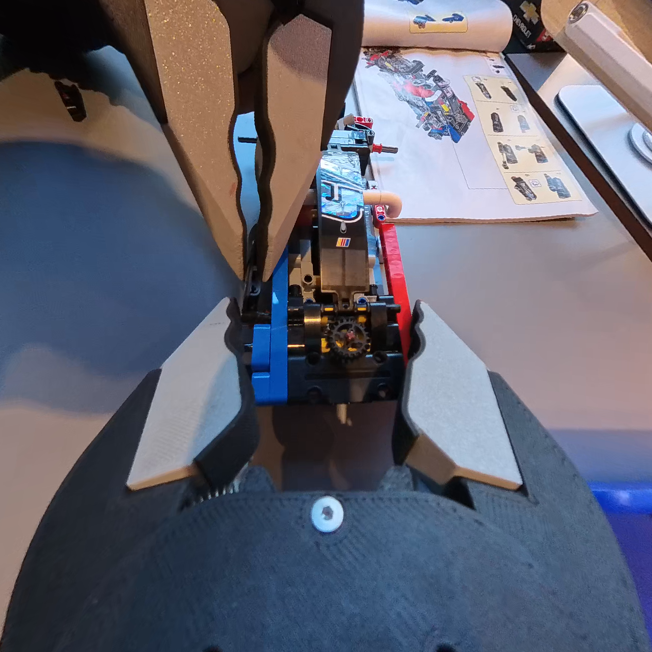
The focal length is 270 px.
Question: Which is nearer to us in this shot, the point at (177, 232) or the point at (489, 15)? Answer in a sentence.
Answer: Between the point at (177, 232) and the point at (489, 15), the lens is nearest to the point at (177, 232).

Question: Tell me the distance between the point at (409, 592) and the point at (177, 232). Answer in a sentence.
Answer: distance from the point at (409, 592) to the point at (177, 232) is roughly 23.1 cm

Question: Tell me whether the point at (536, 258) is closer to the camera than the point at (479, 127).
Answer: Yes

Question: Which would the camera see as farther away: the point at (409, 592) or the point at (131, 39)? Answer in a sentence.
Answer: Between the point at (409, 592) and the point at (131, 39), the more distant from the lens is the point at (131, 39).

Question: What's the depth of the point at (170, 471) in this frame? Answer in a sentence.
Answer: The depth of the point at (170, 471) is 6.0 cm.

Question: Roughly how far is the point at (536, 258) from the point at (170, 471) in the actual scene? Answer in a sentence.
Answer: Between the point at (536, 258) and the point at (170, 471), the distance is 28.0 cm.

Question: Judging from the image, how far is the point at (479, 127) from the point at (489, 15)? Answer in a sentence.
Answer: The direct distance between the point at (479, 127) and the point at (489, 15) works out to 15.5 cm.

